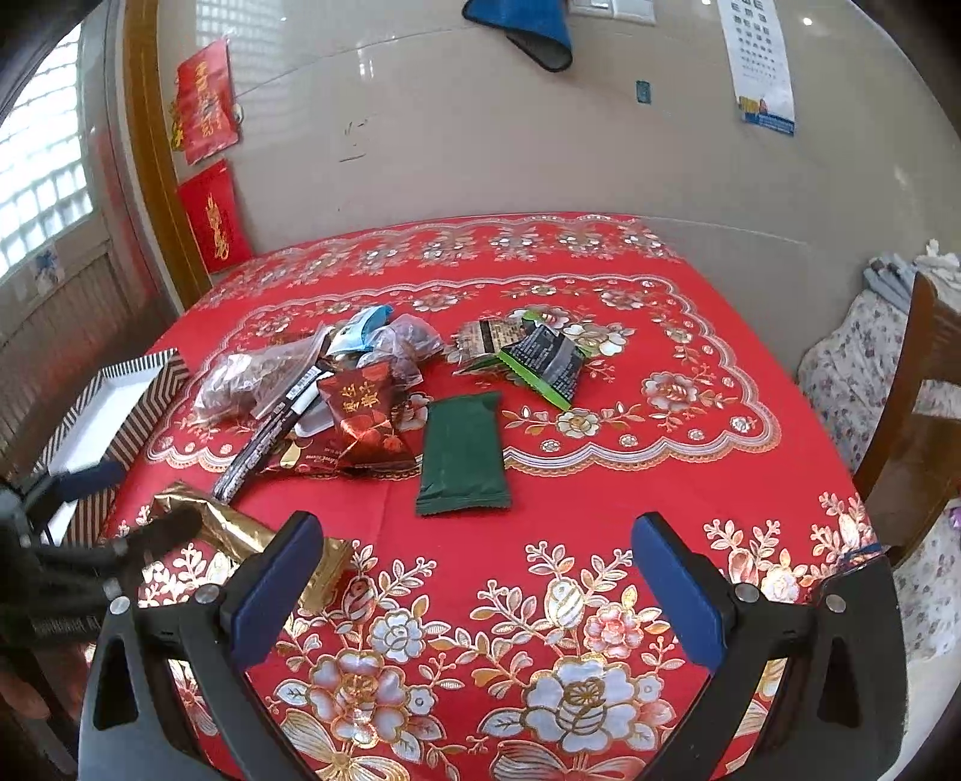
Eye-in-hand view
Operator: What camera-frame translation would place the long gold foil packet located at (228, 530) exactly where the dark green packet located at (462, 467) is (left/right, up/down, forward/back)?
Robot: right 12.7 centimeters, up 3.2 centimeters and forward 5.3 centimeters
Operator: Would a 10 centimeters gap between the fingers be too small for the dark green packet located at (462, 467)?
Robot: nope
